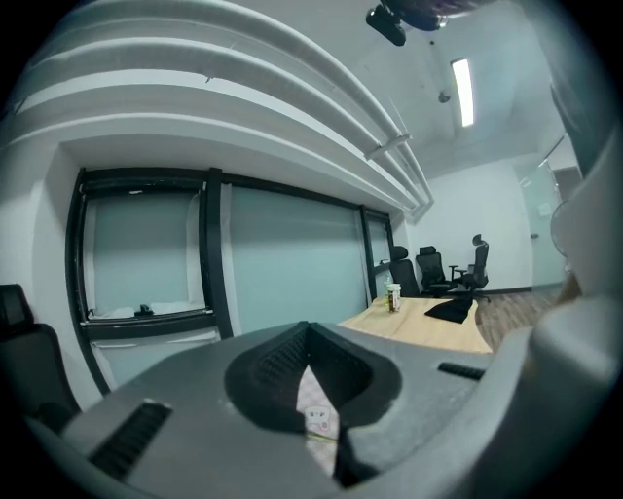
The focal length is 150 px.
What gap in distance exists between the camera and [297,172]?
99.6 cm

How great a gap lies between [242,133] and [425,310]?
1542 millimetres

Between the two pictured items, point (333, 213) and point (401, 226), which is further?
point (401, 226)

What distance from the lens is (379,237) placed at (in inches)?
87.51

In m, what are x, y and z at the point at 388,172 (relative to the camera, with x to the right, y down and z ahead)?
(0.869, -0.853, 1.422)

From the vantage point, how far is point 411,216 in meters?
2.74

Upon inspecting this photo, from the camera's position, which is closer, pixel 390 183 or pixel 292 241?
pixel 292 241

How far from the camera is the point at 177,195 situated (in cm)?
67.5

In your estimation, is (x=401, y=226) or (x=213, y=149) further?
(x=401, y=226)

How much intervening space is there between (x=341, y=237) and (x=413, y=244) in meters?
1.88

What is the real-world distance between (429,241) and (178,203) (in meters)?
3.95

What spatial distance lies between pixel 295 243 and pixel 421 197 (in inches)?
102.32

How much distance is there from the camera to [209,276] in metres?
0.70

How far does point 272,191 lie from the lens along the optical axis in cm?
111.7

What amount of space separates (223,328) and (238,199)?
84.3cm

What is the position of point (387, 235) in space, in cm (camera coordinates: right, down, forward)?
(135.6, -24.5, 241.3)

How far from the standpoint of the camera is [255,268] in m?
0.98

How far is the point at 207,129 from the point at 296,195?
2.729ft

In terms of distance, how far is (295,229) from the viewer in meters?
1.24

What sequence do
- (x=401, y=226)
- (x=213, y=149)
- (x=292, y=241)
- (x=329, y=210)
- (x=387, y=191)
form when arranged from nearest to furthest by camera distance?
(x=213, y=149)
(x=292, y=241)
(x=329, y=210)
(x=387, y=191)
(x=401, y=226)

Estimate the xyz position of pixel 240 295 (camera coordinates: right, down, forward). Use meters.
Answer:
(-0.464, 0.309, 0.895)

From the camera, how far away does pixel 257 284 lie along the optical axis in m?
0.98

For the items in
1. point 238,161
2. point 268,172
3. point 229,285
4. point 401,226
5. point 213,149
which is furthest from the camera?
point 401,226
